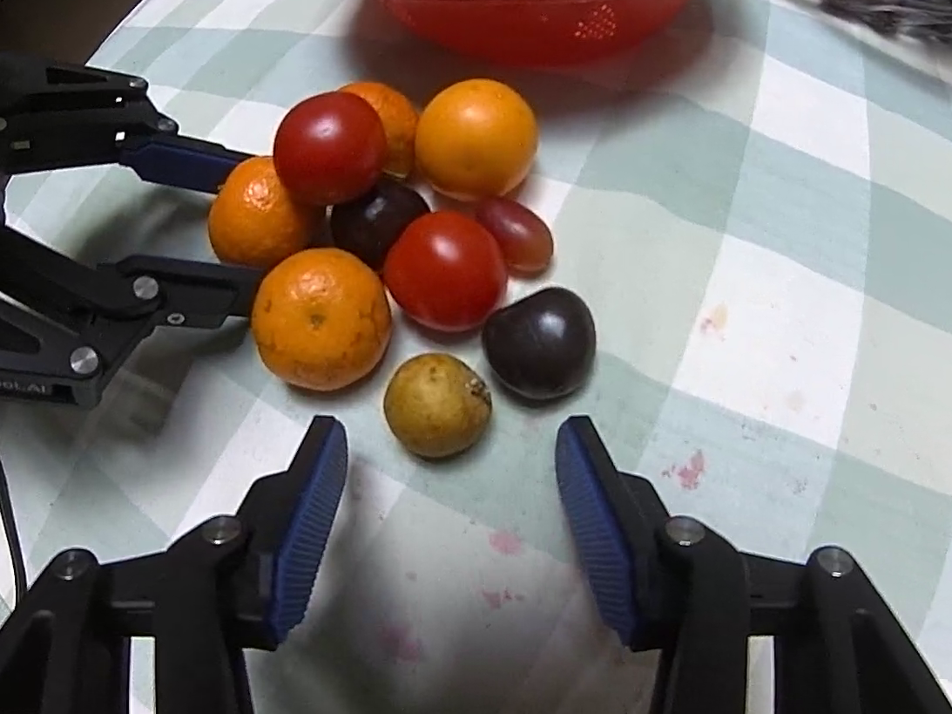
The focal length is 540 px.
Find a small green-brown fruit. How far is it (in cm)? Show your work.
Position in the image: (438, 406)
Opposite edges: (405, 361), (468, 450)
Apparent span = √((468 - 405)² + (450 - 361)²) = 109 px
Real span ≈ 2.6 cm
Distance = focal length · real span / apparent span = 540 · 2.6 / 109 = 12.9 cm
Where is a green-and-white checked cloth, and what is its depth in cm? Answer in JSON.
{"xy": [839, 213], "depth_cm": 14.7}
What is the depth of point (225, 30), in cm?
27.3
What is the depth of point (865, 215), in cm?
14.5
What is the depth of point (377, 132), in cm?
13.6
